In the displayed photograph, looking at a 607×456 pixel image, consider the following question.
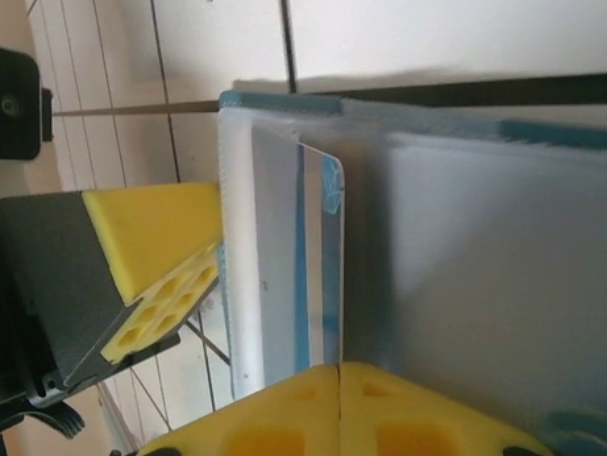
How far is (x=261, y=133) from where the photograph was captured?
0.431 ft

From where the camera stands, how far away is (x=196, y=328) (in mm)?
241

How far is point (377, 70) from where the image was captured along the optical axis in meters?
0.10

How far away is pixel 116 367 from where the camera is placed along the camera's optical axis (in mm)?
175

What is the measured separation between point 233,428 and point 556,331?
0.158 feet

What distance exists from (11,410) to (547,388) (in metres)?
0.16

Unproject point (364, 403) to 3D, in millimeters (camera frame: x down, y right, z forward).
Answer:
(25, 9, 75)

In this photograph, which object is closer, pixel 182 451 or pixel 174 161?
pixel 182 451

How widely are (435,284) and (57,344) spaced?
4.52 inches

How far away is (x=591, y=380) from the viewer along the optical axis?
7.2cm

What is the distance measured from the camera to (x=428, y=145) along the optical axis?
88mm

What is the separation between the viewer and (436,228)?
9.2 centimetres

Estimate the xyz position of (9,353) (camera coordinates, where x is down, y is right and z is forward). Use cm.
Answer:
(3.9, -9.2, 16.8)

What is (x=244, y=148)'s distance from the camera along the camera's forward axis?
0.14 m

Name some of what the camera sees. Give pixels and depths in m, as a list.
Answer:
- pale credit card [319, 262]: 0.120 m

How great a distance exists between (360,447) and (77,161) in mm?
438

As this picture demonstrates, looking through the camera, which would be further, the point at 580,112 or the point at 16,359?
the point at 16,359

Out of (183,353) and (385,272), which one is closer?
(385,272)
